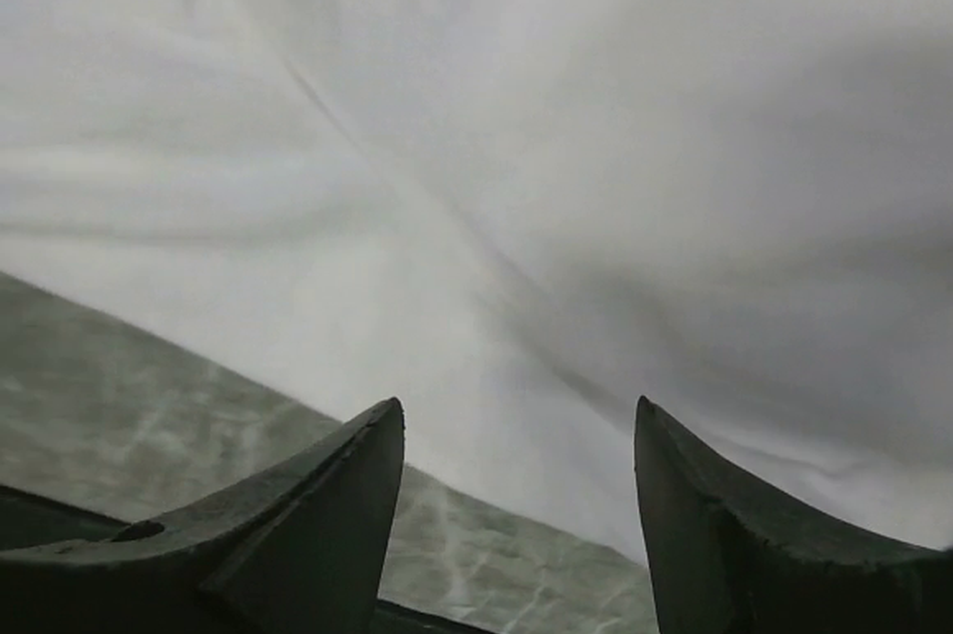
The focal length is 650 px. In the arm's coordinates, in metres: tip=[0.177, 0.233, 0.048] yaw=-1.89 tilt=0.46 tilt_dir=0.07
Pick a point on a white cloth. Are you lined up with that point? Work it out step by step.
White cloth: at (510, 189)
Where the gripper would land: (549, 338)
Offset right in the picture ~ -0.010 m
Offset up in the picture ~ 0.043 m
Picture right, in the arm's axes = (cos(yaw), sin(yaw)) = (cos(-1.89), sin(-1.89)) = (-0.314, -0.949)
Picture up, in the arm's axes = (-sin(yaw), cos(yaw)) = (0.949, -0.314)
Move = offset right * picture right + offset up * picture up = -0.010 * (-0.314, -0.949) + 0.043 * (0.949, -0.314) = (0.044, -0.004) m
Goal = tip + move = (0.177, 0.233) + (0.044, -0.004) = (0.221, 0.229) m
Distance to move = sqrt(0.044**2 + (-0.004)**2) = 0.044 m
Lined up (within 0.02 m)? 0.044 >= 0.02, so no
